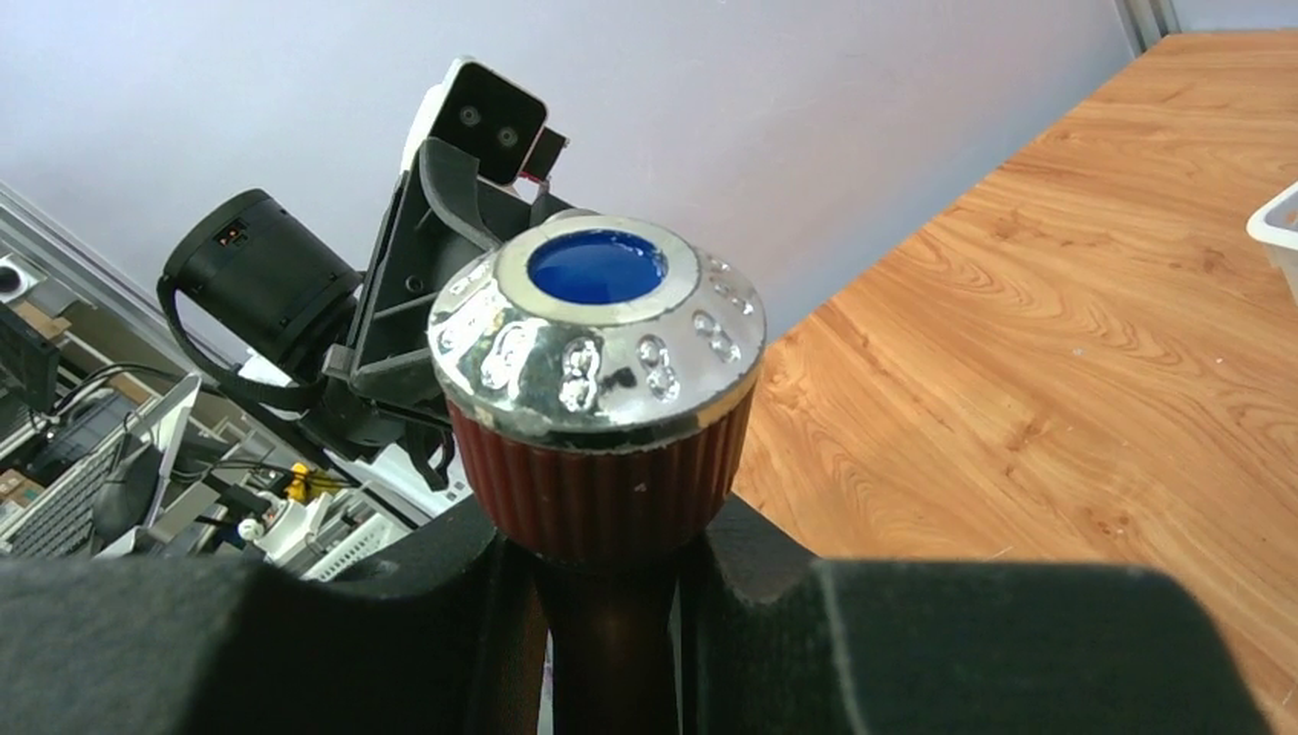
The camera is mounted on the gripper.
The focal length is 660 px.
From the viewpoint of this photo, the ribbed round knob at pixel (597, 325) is 7.3 cm away.
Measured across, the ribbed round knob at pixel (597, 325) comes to 3.8 cm.
